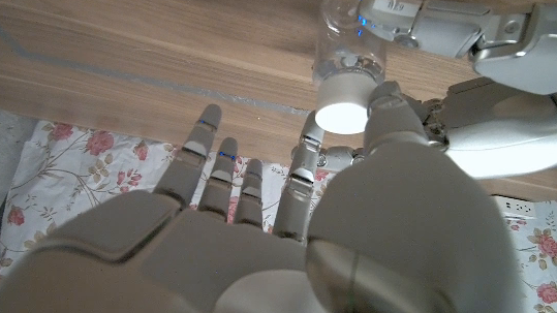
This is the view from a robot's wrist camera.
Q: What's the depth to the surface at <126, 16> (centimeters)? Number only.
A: 26.6
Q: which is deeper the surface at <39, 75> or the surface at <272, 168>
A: surface at <272, 168>
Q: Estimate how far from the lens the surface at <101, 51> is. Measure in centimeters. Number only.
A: 32.0
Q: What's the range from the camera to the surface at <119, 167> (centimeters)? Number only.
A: 56.5
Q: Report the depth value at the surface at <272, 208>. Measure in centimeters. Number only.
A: 62.0
